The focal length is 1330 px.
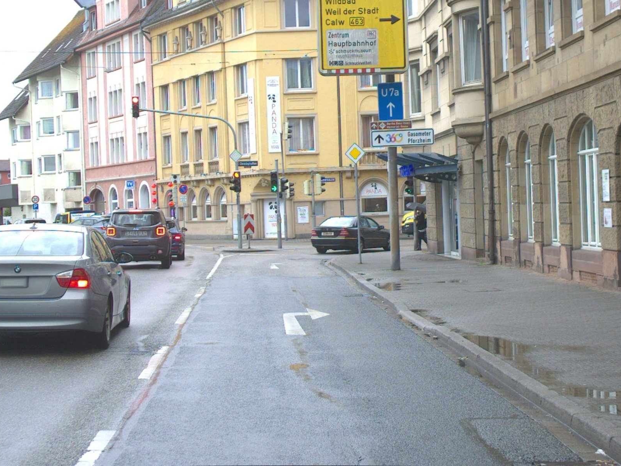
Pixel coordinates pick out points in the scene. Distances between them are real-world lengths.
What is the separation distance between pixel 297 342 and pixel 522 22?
15480 mm

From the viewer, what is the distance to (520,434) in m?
9.32

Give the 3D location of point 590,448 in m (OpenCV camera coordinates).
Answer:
(1.84, 1.41, 8.78)

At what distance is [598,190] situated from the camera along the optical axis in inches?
938

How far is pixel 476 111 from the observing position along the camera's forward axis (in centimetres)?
3299

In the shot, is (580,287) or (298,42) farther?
(298,42)

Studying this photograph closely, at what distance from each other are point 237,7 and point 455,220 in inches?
1462

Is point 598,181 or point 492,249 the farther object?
point 492,249

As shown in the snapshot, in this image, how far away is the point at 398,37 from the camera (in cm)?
3087

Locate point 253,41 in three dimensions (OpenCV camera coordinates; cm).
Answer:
(-316, -1053, 7358)

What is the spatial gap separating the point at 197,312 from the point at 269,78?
174ft

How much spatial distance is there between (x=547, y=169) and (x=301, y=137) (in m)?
45.9

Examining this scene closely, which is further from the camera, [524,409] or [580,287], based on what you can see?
[580,287]

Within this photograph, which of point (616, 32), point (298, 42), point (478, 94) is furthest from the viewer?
point (298, 42)

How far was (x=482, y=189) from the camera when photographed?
1376 inches

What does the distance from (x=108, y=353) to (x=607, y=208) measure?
11528mm

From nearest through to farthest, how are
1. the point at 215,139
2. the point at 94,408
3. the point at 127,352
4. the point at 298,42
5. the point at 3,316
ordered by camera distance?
1. the point at 94,408
2. the point at 3,316
3. the point at 127,352
4. the point at 298,42
5. the point at 215,139

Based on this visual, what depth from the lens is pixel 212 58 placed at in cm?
7847

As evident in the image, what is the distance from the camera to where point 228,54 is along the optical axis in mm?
76367

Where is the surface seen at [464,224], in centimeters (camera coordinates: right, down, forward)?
(467, -26, 4037)

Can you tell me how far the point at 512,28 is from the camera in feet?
101

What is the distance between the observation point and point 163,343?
1547 cm

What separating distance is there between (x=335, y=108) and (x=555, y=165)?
46.0 metres
